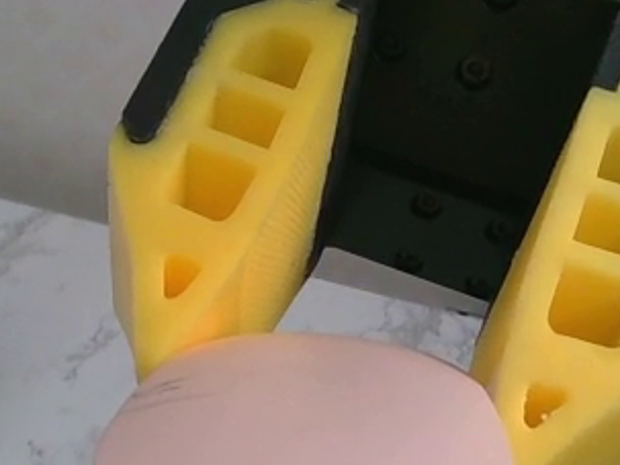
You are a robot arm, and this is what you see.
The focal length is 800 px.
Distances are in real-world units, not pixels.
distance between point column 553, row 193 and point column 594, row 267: 12 mm
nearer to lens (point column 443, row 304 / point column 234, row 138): point column 234, row 138
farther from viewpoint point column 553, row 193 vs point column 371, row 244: point column 371, row 244
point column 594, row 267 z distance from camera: 102 mm
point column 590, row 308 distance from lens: 104 mm
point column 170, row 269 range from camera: 102 mm
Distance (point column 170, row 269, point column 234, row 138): 22 mm
